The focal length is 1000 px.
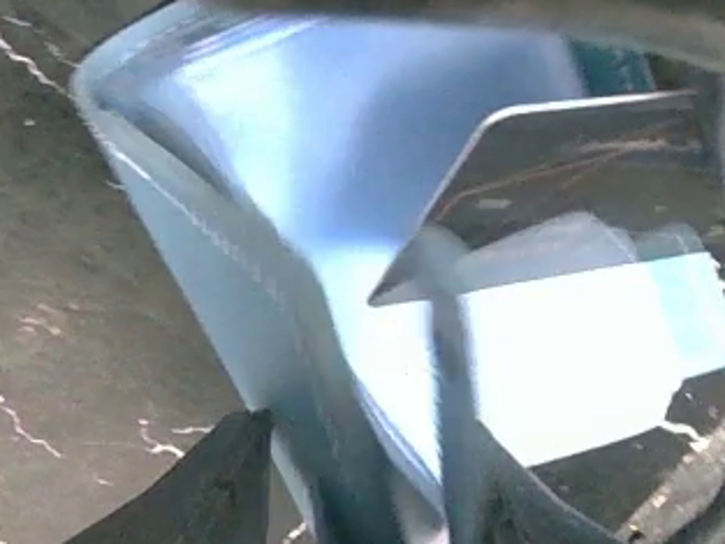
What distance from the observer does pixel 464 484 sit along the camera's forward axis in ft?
0.391

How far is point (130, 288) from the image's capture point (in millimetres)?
178

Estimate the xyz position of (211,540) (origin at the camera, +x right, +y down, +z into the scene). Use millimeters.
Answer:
(-15, 26, 97)

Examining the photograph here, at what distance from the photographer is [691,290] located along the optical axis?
0.687ft

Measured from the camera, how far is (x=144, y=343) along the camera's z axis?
18.4cm

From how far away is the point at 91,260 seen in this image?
0.174m

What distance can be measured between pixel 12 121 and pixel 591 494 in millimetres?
152

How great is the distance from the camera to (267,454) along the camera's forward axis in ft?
0.478

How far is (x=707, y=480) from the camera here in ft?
0.813

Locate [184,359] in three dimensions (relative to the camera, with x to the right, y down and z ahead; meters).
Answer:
(-0.033, 0.017, 0.188)

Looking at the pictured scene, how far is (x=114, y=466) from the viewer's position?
0.638 feet

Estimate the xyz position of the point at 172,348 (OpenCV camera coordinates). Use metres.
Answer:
(-0.035, 0.014, 0.186)

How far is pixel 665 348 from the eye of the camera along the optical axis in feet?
0.703

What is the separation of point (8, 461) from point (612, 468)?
0.133 metres
